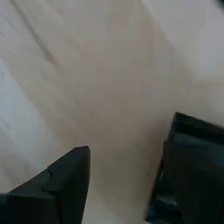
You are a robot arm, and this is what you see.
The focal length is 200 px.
How far must the jaws travel forward to reach the level of the small black square plate @ (x=217, y=137)?
Answer: 1.7 cm
how far sideways is the small black square plate @ (x=217, y=137) from the tool tip
A. left by 6.0 cm
B. right by 6.0 cm
Answer: B. right by 6.0 cm
